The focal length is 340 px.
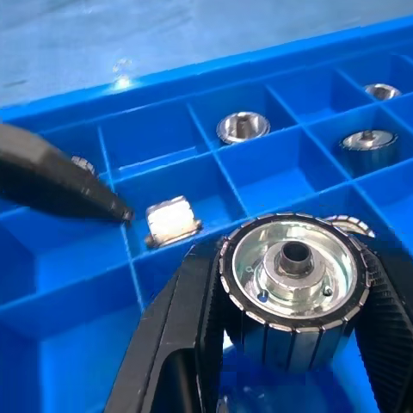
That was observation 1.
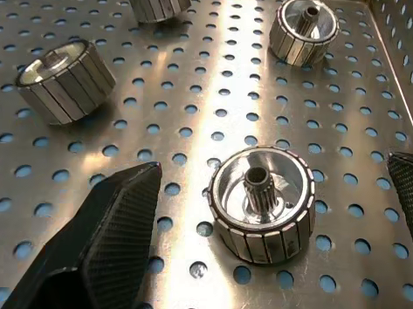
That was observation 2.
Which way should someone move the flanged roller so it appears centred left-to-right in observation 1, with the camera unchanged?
Left.
